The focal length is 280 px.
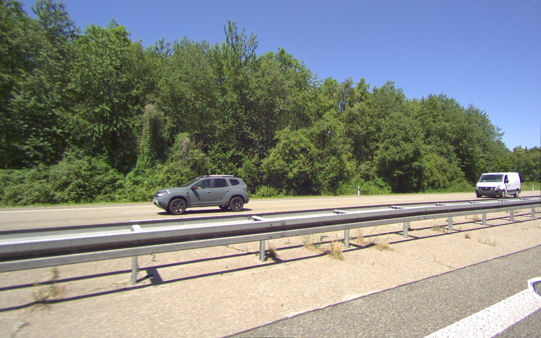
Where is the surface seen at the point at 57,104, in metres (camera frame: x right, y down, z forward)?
(-18.30, -5.44, 23.59)

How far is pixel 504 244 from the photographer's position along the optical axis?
6.25m

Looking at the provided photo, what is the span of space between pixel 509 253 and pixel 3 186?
2807cm

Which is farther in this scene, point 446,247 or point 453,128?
point 453,128

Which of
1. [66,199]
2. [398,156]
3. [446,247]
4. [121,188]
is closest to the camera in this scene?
[446,247]

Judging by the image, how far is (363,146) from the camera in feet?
143

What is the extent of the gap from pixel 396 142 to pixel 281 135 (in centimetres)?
1939

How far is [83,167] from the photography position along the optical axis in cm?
2208

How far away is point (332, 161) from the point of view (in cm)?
3456

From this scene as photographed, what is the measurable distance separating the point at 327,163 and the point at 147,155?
20540 millimetres

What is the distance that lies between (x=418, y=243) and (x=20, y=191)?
25008 mm

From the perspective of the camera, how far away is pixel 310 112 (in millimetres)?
36619

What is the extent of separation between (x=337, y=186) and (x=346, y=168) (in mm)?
2995

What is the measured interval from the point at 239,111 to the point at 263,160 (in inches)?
221

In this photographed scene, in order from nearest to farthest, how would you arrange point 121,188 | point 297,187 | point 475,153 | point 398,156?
point 121,188 → point 297,187 → point 398,156 → point 475,153

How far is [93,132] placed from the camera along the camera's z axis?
23127 mm

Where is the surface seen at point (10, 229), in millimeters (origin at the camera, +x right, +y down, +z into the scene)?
(-7353, 1572, 7794)

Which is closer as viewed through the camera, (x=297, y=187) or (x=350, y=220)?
(x=350, y=220)

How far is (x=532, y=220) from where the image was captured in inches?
379

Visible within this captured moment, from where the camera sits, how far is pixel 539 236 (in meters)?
7.11

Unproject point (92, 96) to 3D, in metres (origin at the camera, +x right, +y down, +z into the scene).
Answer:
(-18.05, -7.16, 27.76)

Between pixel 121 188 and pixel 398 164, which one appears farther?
pixel 398 164

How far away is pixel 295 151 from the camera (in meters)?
31.6
